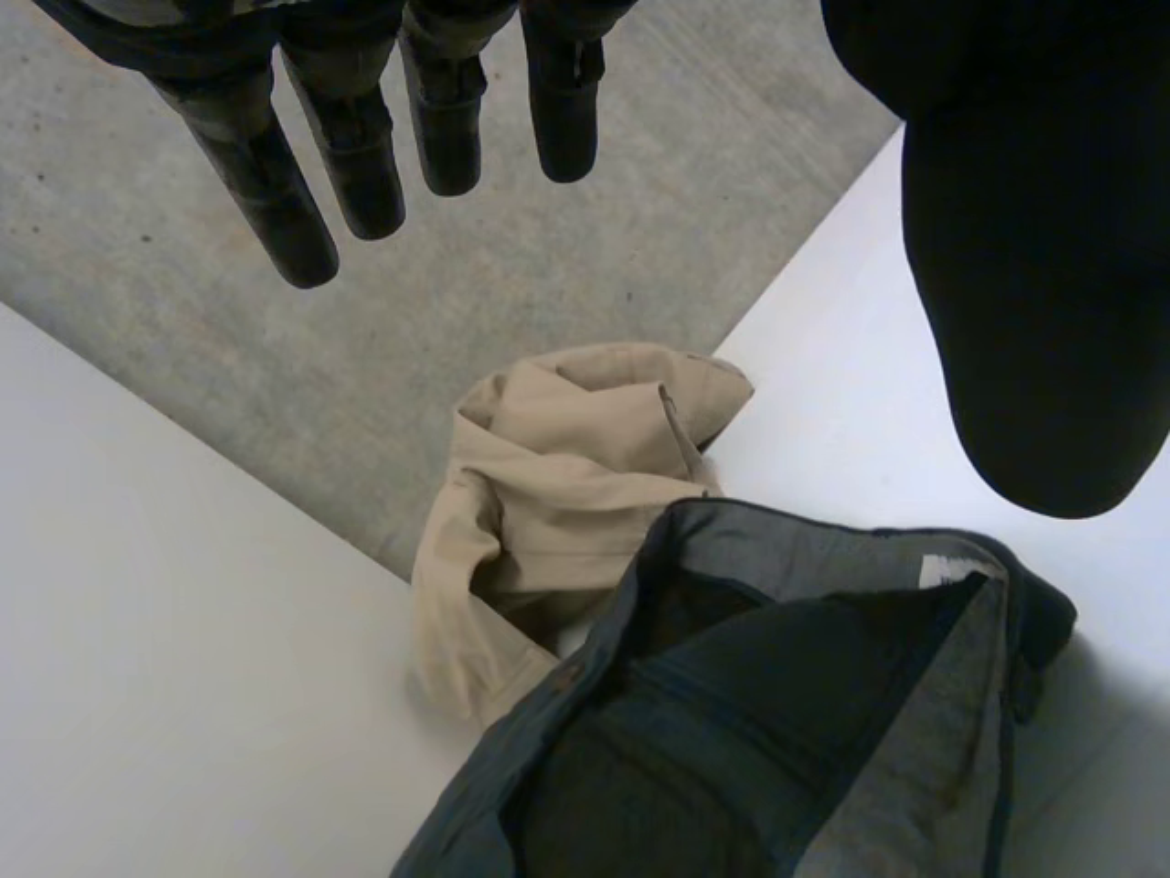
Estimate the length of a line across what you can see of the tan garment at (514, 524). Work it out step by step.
Actual span ≈ 28.3 cm
Edge pixels: (413, 631), (681, 351)
Span in the image = √((681 − 413)² + (631 − 351)²) = 388 px
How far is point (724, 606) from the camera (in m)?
0.335
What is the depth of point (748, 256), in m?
0.696
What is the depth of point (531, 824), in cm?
25.1
